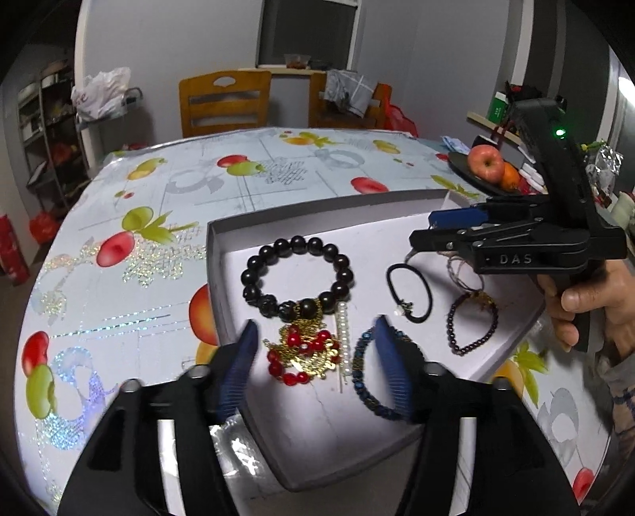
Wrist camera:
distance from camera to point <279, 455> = 101 mm
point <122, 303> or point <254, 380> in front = Point <254, 380>
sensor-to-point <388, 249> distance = 232 mm
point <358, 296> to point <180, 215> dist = 209 mm
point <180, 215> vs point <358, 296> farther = Point <180, 215>
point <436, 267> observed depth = 223 mm
